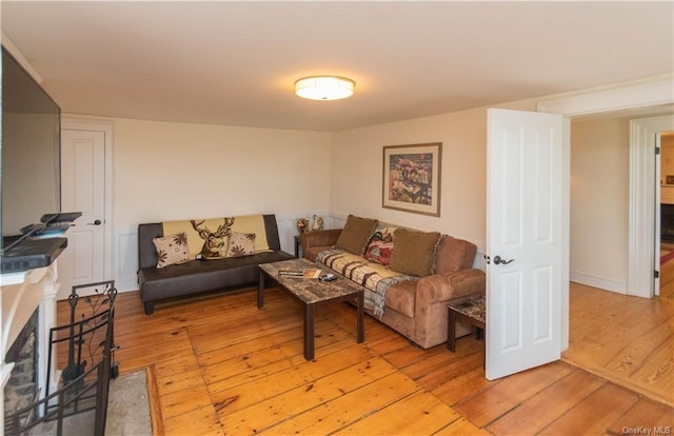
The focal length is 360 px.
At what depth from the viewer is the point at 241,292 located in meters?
4.42

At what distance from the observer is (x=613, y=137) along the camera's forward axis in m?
4.27

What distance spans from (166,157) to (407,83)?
334cm

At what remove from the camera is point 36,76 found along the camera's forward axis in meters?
2.36

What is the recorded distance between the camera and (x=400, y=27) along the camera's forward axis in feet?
5.22

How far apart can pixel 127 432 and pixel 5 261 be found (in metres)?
1.33

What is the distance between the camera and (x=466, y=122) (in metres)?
3.53

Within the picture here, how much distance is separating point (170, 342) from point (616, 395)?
335 cm

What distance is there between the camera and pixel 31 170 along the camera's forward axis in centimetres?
161

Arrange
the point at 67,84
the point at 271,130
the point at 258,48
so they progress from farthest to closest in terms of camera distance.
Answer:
the point at 271,130, the point at 67,84, the point at 258,48

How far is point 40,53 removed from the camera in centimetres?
197

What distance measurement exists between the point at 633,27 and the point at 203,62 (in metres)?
2.15

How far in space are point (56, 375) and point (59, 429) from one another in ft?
3.57

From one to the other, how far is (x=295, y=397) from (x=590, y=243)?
166 inches

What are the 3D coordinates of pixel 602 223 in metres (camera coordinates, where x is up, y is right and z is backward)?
(-0.07, 3.29, -4.45)

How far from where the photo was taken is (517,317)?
2607 mm

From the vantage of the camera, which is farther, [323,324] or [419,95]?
[323,324]

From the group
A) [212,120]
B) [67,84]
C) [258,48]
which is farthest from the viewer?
[212,120]

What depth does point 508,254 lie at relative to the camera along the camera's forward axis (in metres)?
2.53

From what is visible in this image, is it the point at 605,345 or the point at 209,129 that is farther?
the point at 209,129

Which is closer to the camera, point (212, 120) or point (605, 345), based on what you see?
point (605, 345)

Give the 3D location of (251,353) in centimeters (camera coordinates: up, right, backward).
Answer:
(-110, -70, -293)

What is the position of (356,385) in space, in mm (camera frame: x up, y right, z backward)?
(-1159, 134, -2480)
